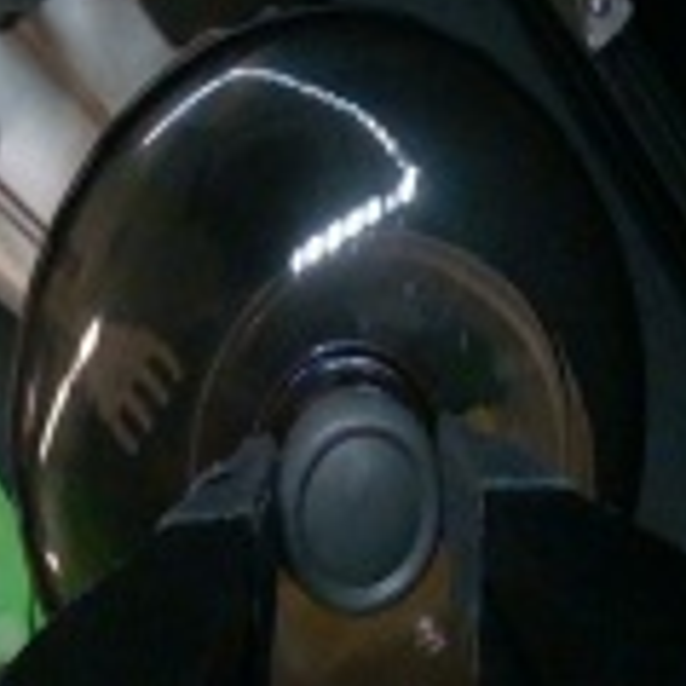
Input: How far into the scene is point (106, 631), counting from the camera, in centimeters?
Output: around 8.7 centimeters
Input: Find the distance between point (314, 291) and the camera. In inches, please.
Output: around 5.4 inches
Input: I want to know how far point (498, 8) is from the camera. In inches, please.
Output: around 13.4 inches
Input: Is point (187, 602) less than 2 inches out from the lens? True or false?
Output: false
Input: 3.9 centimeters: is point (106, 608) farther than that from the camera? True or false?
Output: true
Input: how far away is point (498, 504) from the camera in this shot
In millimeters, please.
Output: around 111 millimeters
